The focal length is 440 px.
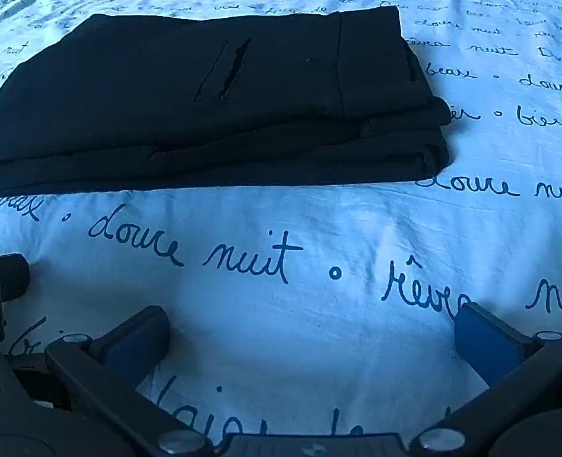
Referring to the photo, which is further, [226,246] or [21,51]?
[21,51]

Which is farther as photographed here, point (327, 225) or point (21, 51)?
point (21, 51)

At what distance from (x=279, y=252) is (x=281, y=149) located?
5.2cm

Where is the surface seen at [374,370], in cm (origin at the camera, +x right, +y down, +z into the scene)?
(2.7, 4.3, 12.5)

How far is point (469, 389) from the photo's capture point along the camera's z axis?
117mm

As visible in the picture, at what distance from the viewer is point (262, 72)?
23.0 cm

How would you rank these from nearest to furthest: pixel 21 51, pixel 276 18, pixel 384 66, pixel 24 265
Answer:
pixel 24 265 < pixel 384 66 < pixel 276 18 < pixel 21 51

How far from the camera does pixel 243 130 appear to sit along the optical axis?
0.628 ft

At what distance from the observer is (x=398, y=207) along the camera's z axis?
179 mm

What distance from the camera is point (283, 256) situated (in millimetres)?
164

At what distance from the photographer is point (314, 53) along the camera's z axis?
0.805 feet

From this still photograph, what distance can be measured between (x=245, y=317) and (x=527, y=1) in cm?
59.4

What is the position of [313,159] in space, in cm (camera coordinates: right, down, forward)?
(1.4, -3.0, 19.3)

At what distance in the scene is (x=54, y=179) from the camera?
192 mm

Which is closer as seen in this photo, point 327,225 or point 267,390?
point 267,390

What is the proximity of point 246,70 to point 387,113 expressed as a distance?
8.4 centimetres

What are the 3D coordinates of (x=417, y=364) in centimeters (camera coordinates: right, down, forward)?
(4.1, 4.2, 12.5)

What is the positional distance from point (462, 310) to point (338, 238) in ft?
0.191

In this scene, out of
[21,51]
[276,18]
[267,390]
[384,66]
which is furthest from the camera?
[21,51]

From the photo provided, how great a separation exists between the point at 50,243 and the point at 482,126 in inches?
8.95

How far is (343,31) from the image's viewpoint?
0.861ft

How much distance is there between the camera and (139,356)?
10.8cm

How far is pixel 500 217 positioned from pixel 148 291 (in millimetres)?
143
